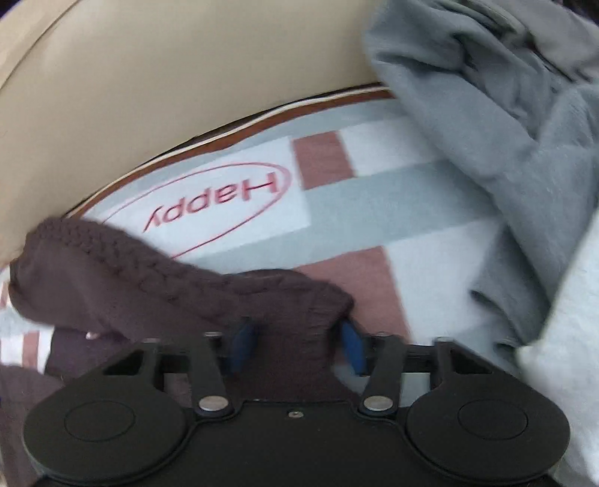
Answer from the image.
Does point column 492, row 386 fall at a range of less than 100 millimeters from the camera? yes
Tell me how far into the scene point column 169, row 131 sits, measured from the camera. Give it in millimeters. 264 millimeters or so.
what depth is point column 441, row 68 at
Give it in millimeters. Approximately 147 millimeters.
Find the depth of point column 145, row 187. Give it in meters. Roughly 0.238 meters from the viewpoint.
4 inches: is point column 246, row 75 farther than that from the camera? yes
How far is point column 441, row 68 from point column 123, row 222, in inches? About 11.6 inches, straight-line.
